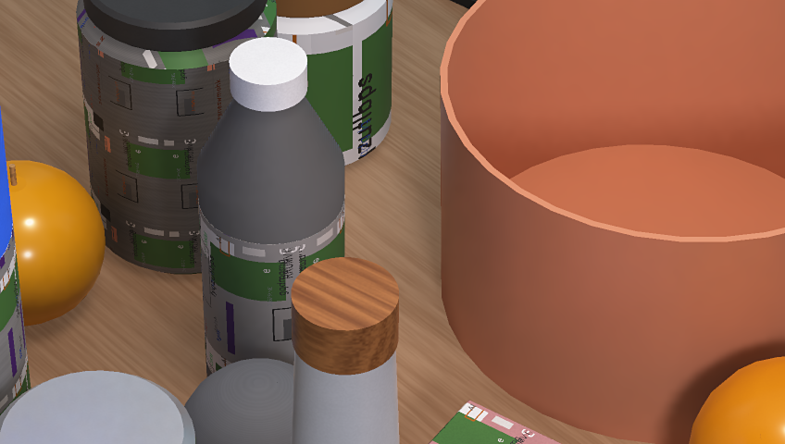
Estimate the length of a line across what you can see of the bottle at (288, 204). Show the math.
Physical size ≈ 5.8 cm
Opposite edges: (198, 208), (344, 203)
Apparent size = √((344 − 198)² + (208 − 203)²) = 146 px
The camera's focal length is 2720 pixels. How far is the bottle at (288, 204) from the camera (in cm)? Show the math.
Depth = focal length × physical size / apparent size = 2720 × 5.8 / 146 = 108.1 cm
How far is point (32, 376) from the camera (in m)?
1.155
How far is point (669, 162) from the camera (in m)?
1.260
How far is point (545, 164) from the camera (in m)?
1.258
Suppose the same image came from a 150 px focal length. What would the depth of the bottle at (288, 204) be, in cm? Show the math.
Depth = focal length × physical size / apparent size = 150 × 5.8 / 146 = 6.0 cm
